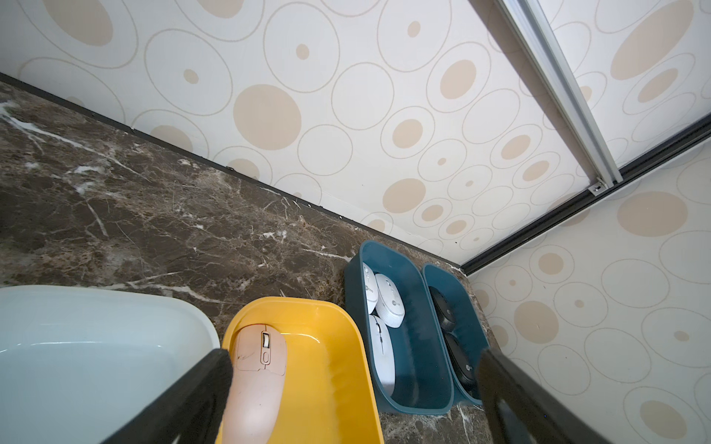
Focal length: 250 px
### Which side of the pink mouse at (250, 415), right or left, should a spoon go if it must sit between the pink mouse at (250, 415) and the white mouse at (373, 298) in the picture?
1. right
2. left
1

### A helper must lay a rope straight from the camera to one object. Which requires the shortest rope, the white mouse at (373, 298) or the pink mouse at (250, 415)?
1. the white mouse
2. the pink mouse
2

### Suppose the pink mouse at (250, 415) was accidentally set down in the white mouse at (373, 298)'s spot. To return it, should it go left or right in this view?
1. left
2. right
1

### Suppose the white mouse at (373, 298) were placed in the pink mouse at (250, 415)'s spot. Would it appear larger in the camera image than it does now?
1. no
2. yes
2

